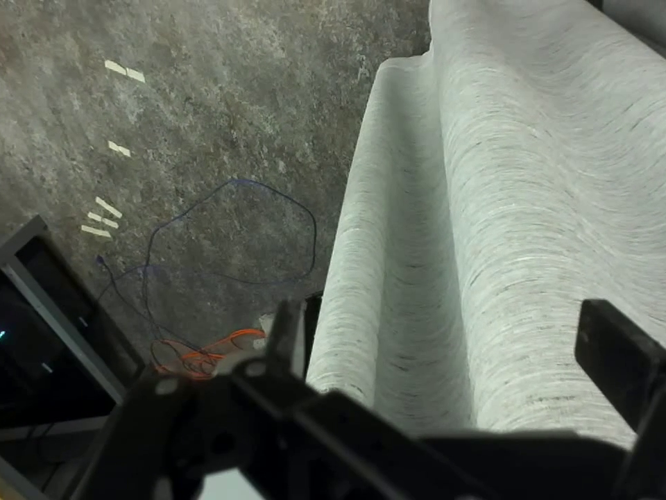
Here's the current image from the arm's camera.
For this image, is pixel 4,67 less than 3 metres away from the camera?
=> yep
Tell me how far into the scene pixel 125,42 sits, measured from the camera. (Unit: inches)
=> 57.5 inches
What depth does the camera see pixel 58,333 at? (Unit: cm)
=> 188.3 centimetres
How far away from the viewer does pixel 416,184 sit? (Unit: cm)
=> 70.9 centimetres
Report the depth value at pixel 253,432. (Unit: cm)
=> 11.4 centimetres
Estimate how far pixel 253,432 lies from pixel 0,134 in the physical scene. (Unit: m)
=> 1.965 metres
